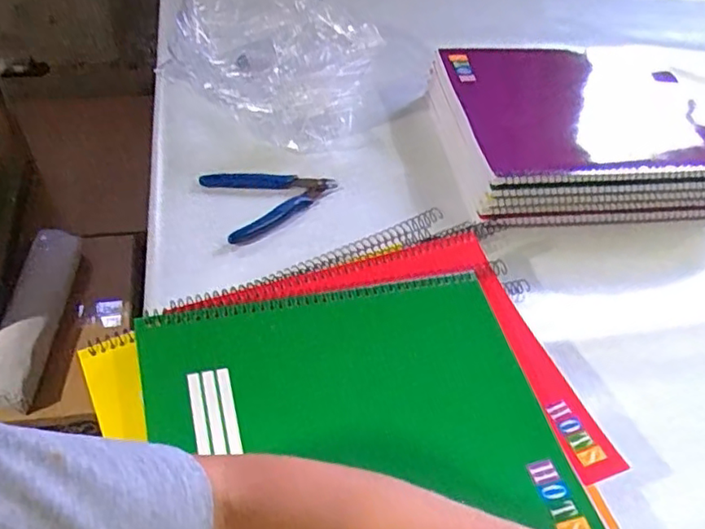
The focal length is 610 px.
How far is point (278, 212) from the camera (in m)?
0.557
